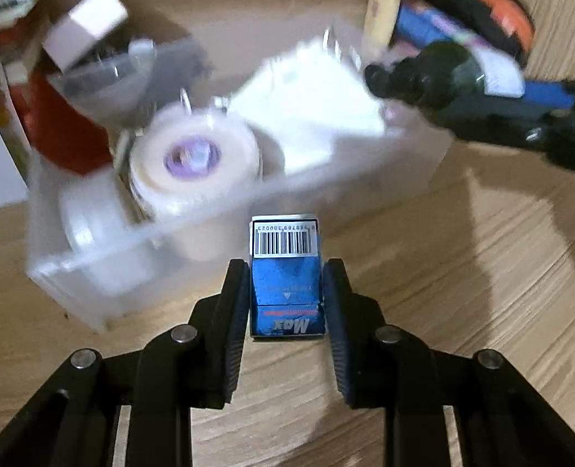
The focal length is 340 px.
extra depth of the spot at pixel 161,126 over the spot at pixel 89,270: 3.6 cm
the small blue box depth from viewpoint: 11.9 cm
